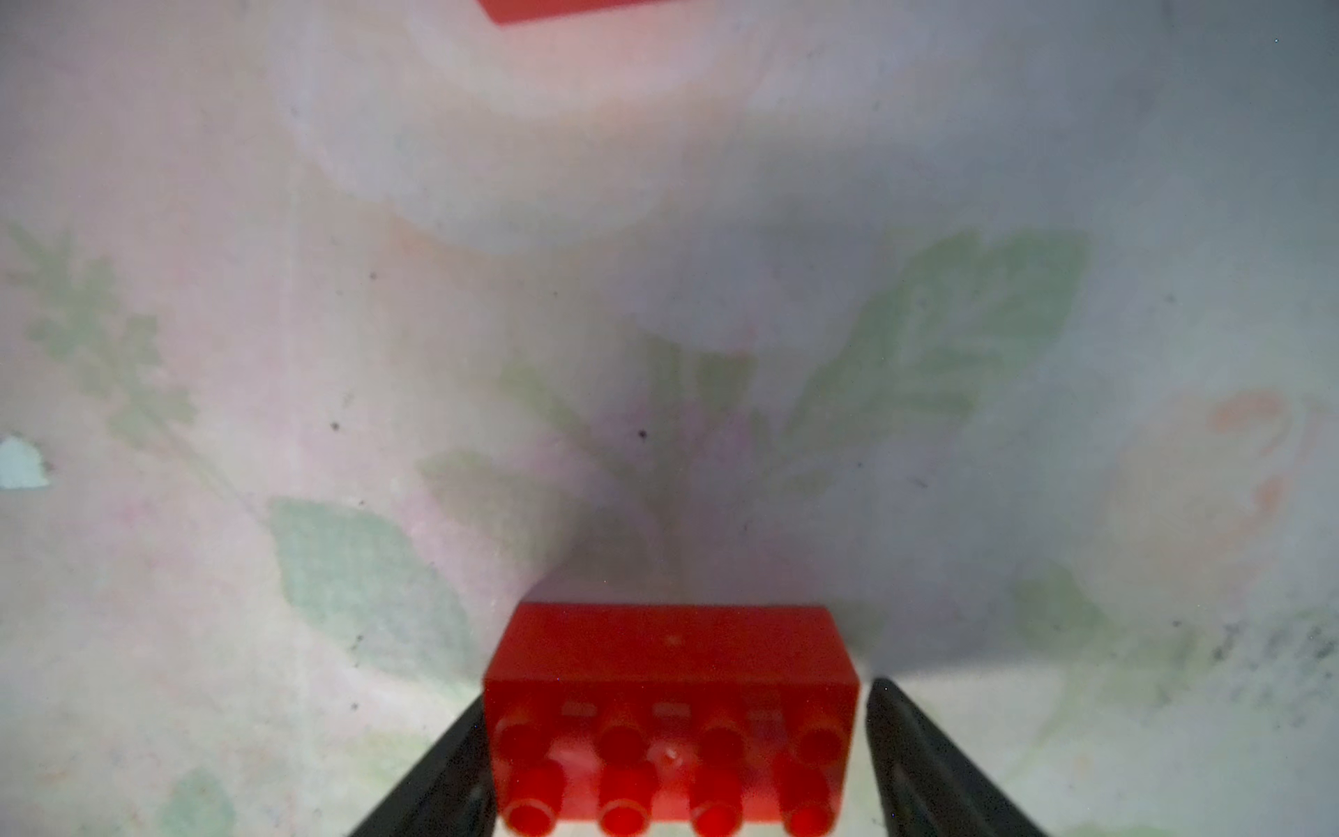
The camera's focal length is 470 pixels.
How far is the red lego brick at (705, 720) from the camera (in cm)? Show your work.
Real span ≈ 6.0 cm
Edges: (487, 720), (853, 720)
Span in the image = 853 − 487 = 366 px
Depth = focal length × real span / span in the image = 470 × 6.0 / 366 = 7.7 cm
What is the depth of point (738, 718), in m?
0.076
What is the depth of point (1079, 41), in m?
0.069
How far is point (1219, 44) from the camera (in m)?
0.069
